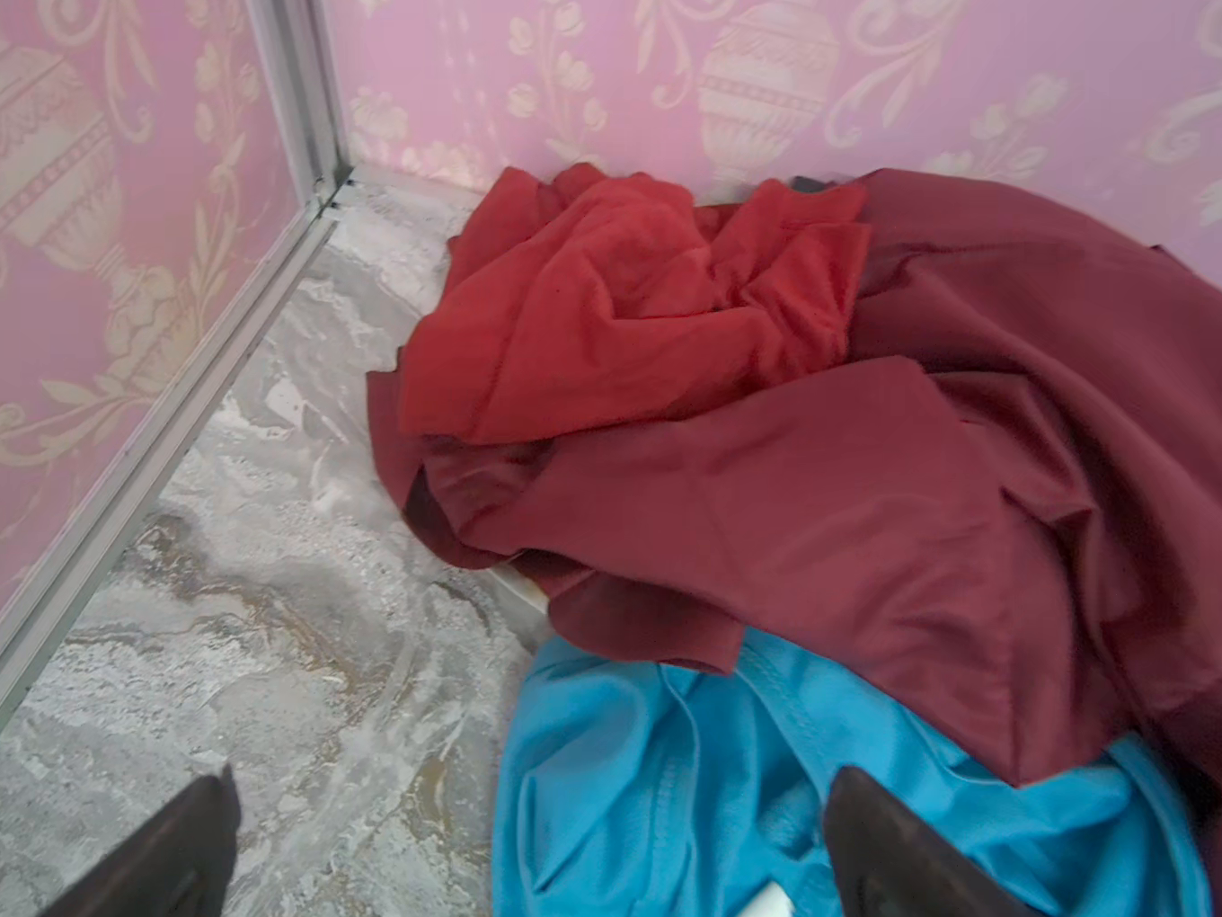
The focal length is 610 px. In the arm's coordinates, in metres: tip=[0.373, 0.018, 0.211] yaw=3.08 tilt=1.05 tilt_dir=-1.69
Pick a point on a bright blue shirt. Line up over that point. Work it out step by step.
Bright blue shirt: pixel (685, 823)
Going straight down, the gripper lands at: (483, 857)
Offset right in the picture ≈ 0.076 m
Offset up in the picture ≈ 0.008 m
Picture right, in the arm's axes = (cos(yaw), sin(yaw)) = (cos(3.08), sin(3.08)) = (-0.998, 0.062)
Picture up, in the arm's axes = (-sin(yaw), cos(yaw)) = (-0.062, -0.998)
Move = offset right * picture right + offset up * picture up = 0.076 * (-0.998, 0.062) + 0.008 * (-0.062, -0.998) = (-0.076, -0.003) m
Target = tip + move = (0.373, 0.018) + (-0.076, -0.003) = (0.297, 0.015) m
Length of the move = sqrt((-0.076)^2 + (-0.003)^2) = 0.076 m
Lined up before moving (within 0.02 m)? 0.076 >= 0.02, so no
